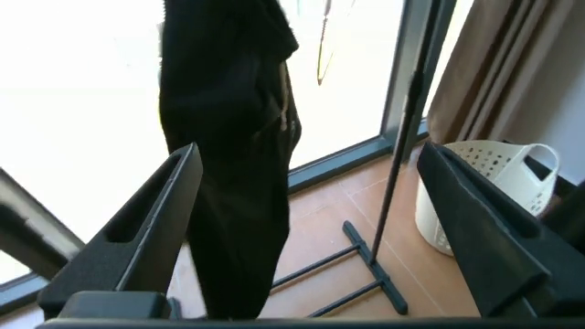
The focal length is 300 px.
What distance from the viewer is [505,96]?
1.203 metres

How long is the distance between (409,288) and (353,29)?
102.8 centimetres

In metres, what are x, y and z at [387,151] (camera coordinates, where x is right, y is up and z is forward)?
(0.516, 0.082, 1.578)

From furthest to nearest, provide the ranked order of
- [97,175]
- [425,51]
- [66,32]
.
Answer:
[97,175] → [66,32] → [425,51]

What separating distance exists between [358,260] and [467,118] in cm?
79.6

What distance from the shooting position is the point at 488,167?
1210 millimetres

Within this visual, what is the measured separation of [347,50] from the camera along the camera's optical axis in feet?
4.018

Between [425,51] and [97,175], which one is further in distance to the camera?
[97,175]

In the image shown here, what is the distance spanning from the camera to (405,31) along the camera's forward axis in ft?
3.968

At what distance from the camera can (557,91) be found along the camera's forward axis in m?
1.204

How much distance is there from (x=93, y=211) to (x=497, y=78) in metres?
1.729

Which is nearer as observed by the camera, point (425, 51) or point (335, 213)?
point (425, 51)

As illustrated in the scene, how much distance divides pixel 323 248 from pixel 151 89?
91.1 centimetres

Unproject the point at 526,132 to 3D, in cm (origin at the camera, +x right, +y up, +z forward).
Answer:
(111.1, 15.9, 137.6)

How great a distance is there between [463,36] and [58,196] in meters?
1.697

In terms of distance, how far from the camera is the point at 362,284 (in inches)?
45.28

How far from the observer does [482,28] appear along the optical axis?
1.083 m

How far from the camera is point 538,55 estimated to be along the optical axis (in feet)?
3.469

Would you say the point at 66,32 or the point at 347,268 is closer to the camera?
the point at 66,32

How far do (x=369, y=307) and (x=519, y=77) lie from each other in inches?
41.20

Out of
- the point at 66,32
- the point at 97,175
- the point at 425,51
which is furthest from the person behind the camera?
the point at 97,175

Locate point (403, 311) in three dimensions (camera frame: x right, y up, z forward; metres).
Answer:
(0.409, -0.519, 1.062)

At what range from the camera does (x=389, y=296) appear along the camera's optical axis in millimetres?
1102
